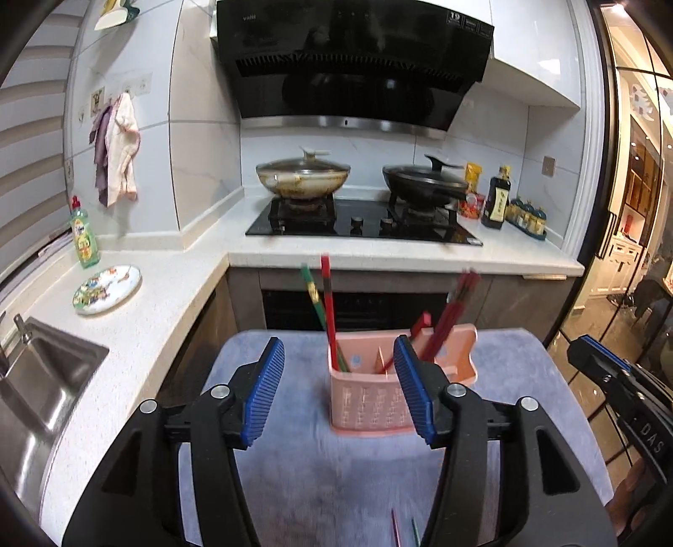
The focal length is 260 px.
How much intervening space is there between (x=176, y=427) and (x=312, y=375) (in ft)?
1.191

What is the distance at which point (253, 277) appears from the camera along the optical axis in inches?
26.89

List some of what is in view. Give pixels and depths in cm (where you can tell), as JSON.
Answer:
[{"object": "steel sink", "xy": [38, 387]}, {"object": "blue-grey mat", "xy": [303, 476], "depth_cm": 25.2}, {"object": "pink slotted utensil holder", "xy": [370, 404], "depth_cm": 26.8}, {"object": "green soap bottle", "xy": [85, 236]}, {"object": "white counter", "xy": [139, 328], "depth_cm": 35.8}, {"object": "black hob", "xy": [362, 223], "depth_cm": 77.3}]

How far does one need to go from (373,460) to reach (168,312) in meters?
0.423

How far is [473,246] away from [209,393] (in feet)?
2.772

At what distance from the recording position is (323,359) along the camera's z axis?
0.434m

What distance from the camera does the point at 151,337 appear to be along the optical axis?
34.6cm

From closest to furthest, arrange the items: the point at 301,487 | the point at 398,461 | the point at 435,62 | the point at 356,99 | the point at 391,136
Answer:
the point at 301,487 < the point at 398,461 < the point at 435,62 < the point at 356,99 < the point at 391,136

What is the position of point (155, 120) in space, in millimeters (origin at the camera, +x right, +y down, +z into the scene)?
(-459, -385, 446)

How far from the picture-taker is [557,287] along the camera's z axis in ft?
2.465

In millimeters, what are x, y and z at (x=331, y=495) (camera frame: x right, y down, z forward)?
(-7, 272, 229)

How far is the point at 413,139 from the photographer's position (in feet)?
3.359

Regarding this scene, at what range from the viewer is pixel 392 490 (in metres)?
0.232

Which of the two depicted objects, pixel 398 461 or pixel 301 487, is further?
pixel 398 461

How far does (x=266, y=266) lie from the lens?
0.654 m

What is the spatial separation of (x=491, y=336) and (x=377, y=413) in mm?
346

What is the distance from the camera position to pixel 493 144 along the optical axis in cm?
101.8

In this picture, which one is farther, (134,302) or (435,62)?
(435,62)
